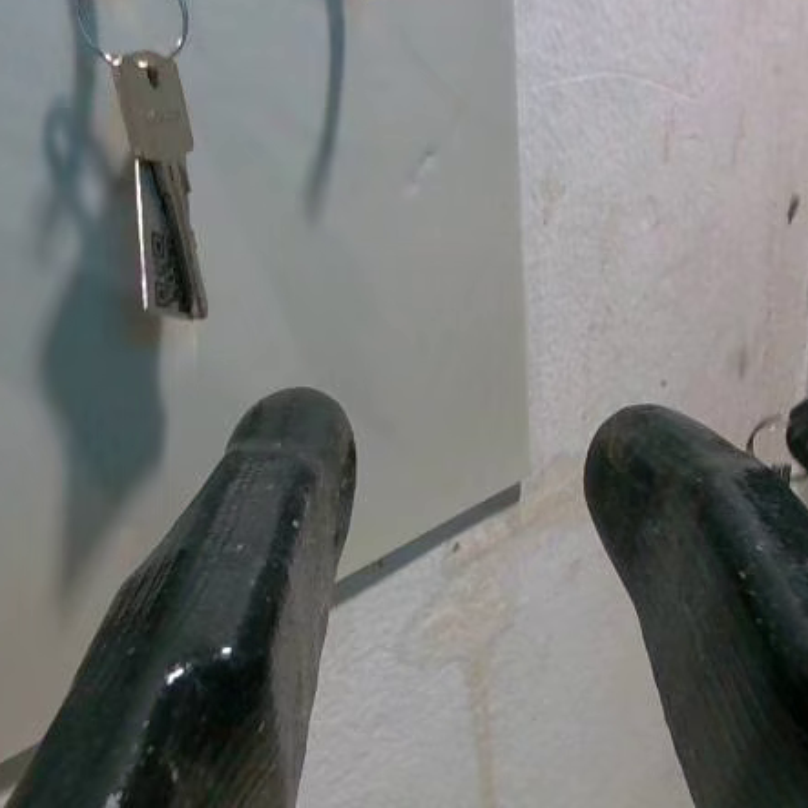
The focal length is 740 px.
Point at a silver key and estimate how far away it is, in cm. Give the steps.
Position in the image: (146, 79)
Edges: (146, 54), (179, 314)
Apparent span = sqrt((179 - 146)^2 + (314 - 54)^2) = 262 px
Physical span ≈ 5.1 cm
Distance = focal length * physical span / apparent span = 740 * 5.1 / 262 = 14.4 cm
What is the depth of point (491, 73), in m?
0.22
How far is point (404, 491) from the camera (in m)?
0.23
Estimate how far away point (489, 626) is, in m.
0.28
